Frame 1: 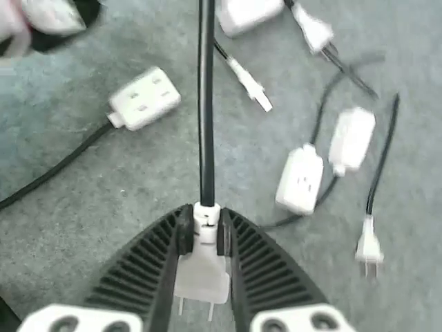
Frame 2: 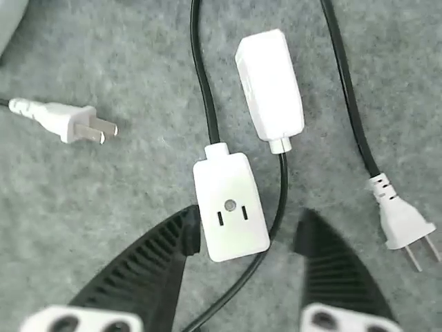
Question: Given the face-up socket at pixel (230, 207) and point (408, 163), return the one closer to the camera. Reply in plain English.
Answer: That's the face-up socket at pixel (230, 207).

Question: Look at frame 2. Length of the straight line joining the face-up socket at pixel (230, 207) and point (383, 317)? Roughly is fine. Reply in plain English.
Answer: Somewhere around 79 mm.

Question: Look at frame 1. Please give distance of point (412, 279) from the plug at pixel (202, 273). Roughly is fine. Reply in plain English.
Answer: Roughly 277 mm.

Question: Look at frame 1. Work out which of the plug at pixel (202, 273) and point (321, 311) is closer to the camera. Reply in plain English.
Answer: Going with point (321, 311).

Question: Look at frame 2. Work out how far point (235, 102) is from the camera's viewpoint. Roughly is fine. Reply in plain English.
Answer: Depth: 174 mm.

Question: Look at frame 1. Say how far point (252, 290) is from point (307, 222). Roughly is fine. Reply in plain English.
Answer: 219 mm or so.

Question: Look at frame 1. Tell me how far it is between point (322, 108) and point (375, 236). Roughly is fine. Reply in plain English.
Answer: Estimated: 135 mm.

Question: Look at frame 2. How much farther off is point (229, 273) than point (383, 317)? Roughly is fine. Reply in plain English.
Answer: Roughly 98 mm.

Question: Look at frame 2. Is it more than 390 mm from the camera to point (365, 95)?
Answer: No.

